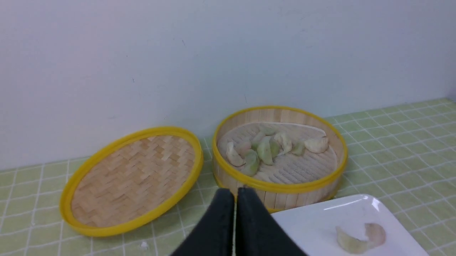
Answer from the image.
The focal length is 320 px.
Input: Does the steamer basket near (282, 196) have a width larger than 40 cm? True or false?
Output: false
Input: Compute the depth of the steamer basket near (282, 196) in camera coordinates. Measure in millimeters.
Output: I'd estimate 540 mm.
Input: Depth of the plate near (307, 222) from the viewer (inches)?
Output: I'd estimate 21.6 in.
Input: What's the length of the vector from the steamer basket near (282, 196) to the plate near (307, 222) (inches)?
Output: My estimate is 2.5 in.
